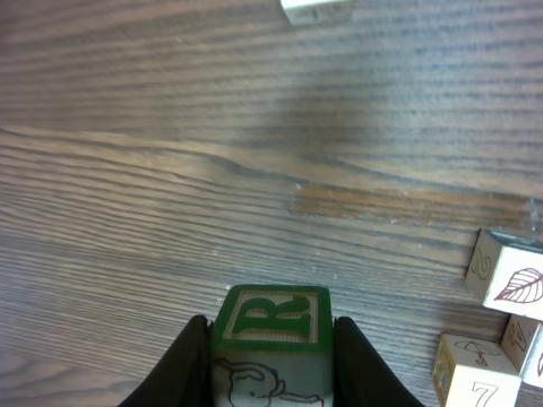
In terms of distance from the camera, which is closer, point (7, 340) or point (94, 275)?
point (94, 275)

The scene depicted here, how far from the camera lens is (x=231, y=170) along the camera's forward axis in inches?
8.18

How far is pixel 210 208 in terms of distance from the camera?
215 millimetres

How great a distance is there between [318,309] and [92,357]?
22.4 centimetres

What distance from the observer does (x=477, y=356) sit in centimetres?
18.1

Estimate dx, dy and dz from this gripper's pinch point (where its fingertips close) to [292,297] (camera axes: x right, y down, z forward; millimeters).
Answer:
(3, -8, 6)

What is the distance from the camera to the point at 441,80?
176 millimetres

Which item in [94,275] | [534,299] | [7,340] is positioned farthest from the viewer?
[7,340]

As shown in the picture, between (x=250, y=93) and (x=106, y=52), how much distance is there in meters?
0.087

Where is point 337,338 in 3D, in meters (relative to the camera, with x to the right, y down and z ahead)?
(0.015, 0.030, 0.081)

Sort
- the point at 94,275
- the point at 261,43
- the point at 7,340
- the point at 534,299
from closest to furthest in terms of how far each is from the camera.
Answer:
the point at 534,299
the point at 261,43
the point at 94,275
the point at 7,340

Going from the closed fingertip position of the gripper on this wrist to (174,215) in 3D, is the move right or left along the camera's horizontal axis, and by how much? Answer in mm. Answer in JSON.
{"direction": "left", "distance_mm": 60}

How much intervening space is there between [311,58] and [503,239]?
5.12 inches

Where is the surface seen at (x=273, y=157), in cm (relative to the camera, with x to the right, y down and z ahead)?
(0.1, -2.5, 20.1)

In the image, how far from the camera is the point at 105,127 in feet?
0.717

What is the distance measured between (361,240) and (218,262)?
85 mm

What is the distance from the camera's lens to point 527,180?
6.96 inches

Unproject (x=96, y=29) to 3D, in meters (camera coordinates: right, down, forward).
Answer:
(-0.098, -0.098, 0.208)

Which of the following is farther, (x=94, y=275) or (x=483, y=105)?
(x=94, y=275)

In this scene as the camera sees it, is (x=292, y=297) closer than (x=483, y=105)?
Yes

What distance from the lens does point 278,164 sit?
0.201 metres

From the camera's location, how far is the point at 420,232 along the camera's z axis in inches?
7.59

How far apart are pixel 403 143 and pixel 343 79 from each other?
1.76 inches

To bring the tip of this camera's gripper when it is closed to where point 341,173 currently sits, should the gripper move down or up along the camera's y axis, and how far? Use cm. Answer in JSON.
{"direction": "up", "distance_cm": 5.0}

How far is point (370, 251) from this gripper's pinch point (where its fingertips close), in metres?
0.118

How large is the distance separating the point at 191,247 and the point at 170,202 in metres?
0.029

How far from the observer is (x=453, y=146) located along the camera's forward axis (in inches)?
7.13
